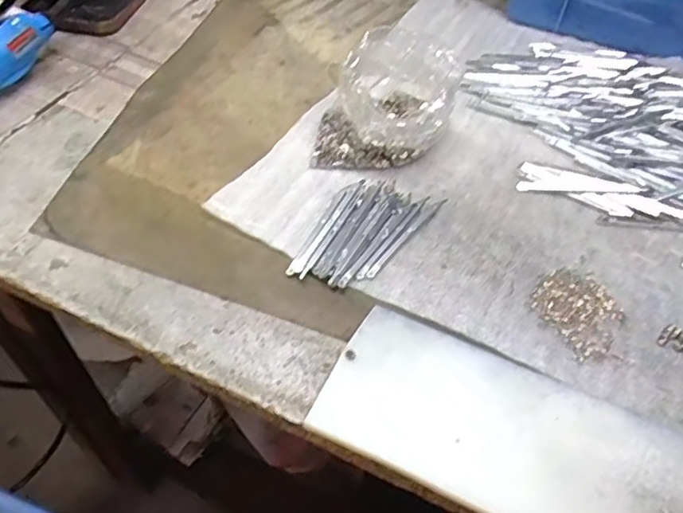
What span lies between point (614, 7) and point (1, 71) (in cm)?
54.5

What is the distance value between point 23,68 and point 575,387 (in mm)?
492

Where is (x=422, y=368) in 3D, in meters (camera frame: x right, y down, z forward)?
(0.049, 0.068, 0.363)

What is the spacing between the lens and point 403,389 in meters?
0.354

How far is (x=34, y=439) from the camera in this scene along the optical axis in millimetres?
963

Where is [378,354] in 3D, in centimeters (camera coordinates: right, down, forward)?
(2.3, 6.0, 36.6)

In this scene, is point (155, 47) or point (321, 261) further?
point (155, 47)

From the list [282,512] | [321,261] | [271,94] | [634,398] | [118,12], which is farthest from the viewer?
[282,512]

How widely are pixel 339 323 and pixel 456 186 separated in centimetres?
15.7

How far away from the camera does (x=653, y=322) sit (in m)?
0.400

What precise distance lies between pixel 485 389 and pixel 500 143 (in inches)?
9.27

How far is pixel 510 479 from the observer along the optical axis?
325 millimetres

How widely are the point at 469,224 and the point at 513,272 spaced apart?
0.167ft

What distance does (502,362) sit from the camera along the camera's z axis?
0.371 m

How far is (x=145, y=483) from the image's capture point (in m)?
0.877

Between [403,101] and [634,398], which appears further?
[403,101]

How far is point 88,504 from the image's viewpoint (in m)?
0.858

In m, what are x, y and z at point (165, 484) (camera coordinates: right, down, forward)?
(-0.258, 0.336, 0.884)

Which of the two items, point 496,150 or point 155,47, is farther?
point 155,47

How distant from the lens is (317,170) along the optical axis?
18.78 inches

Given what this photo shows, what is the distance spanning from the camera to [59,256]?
16.11 inches

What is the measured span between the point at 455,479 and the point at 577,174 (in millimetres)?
270

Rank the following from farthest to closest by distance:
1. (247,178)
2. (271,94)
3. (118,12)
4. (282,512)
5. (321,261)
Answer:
(282,512) → (118,12) → (271,94) → (247,178) → (321,261)
